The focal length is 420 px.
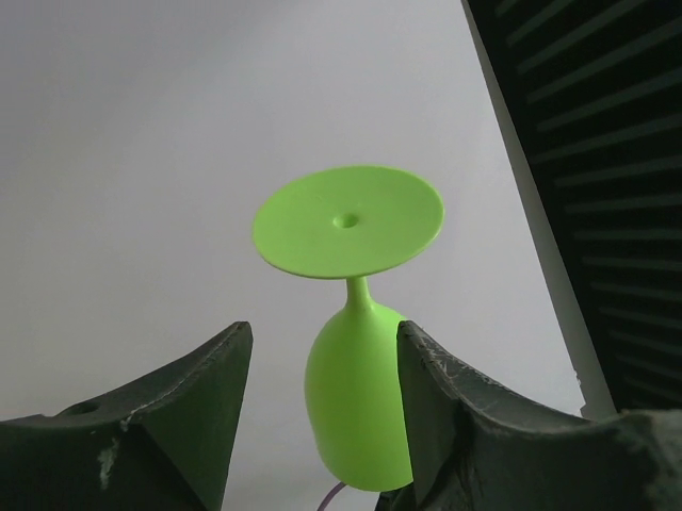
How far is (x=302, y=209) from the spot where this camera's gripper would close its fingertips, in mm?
55

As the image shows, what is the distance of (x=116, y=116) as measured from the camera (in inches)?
20.49

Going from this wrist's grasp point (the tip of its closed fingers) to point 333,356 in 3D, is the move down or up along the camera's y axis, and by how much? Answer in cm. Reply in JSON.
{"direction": "down", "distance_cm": 2.3}

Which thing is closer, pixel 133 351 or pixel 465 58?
pixel 133 351

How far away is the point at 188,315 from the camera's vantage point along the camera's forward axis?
21.84 inches

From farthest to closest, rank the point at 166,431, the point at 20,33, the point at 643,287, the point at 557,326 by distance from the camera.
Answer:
the point at 643,287
the point at 557,326
the point at 20,33
the point at 166,431

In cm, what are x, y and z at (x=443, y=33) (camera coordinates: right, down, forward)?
(15.1, -35.0, 63.7)

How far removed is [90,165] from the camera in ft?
1.683

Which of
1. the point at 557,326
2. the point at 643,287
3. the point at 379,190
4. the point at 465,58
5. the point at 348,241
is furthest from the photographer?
the point at 643,287

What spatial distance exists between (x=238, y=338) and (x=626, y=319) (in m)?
2.525

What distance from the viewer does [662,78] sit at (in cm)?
157.1

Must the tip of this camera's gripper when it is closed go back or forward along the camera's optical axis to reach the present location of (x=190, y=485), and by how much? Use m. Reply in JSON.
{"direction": "back", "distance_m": 0.061}

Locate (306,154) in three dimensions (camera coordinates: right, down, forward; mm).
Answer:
(-57, -148, 590)

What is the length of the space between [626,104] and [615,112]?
0.057m

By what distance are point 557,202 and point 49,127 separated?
2.289 meters

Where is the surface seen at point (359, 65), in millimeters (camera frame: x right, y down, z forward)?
(19, -284, 605)

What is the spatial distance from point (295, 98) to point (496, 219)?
37.8 cm

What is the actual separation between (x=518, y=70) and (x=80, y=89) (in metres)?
2.159

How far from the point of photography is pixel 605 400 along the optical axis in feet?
7.982

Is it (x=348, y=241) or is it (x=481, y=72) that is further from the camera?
(x=481, y=72)

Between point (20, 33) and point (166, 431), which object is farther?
point (20, 33)

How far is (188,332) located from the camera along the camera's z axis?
1.820ft

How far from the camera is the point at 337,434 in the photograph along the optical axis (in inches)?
8.46

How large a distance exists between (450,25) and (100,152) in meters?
0.538

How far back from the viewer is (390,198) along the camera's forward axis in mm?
173

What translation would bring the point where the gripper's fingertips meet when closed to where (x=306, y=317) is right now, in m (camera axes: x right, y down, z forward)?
(-0.050, 0.061, 0.460)

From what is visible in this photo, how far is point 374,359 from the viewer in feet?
0.644
